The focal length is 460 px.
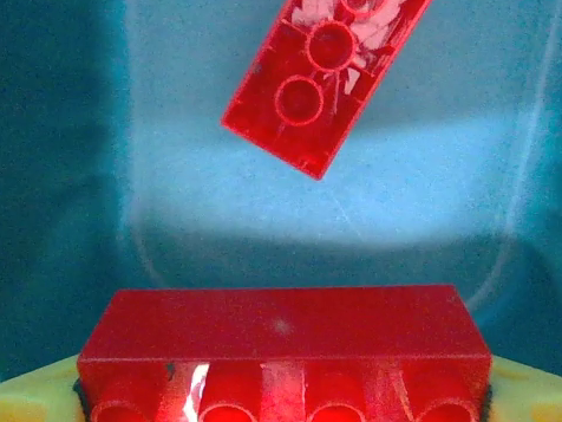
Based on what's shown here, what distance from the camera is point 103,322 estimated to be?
0.080 m

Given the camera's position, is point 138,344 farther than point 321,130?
No

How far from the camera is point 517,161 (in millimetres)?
147

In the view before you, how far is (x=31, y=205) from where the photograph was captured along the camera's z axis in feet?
0.365

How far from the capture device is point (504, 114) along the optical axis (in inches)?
5.61

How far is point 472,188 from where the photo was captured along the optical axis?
0.150 metres

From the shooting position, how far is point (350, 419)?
0.237ft

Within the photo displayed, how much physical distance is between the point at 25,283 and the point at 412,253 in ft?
0.380

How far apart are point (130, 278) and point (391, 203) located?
91 millimetres

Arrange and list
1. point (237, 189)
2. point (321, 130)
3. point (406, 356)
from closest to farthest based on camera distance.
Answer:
point (406, 356) < point (321, 130) < point (237, 189)

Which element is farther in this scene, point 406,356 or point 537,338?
point 537,338

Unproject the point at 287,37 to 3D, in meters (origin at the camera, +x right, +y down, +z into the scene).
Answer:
(0.002, -0.046, 0.122)

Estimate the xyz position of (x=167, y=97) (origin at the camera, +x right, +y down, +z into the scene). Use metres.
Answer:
(-0.035, -0.035, 0.143)

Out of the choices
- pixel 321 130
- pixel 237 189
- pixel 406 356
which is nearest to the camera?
pixel 406 356

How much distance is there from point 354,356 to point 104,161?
4.07 inches

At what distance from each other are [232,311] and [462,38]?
10.8 cm

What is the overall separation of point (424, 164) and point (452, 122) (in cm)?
1.6

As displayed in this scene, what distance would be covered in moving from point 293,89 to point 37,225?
74mm

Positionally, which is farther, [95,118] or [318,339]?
[95,118]

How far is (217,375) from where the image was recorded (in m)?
0.073

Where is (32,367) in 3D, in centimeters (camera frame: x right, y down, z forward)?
(-6.0, 3.8, 11.1)

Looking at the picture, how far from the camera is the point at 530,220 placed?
149mm

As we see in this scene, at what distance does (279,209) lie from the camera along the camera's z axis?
6.09 inches
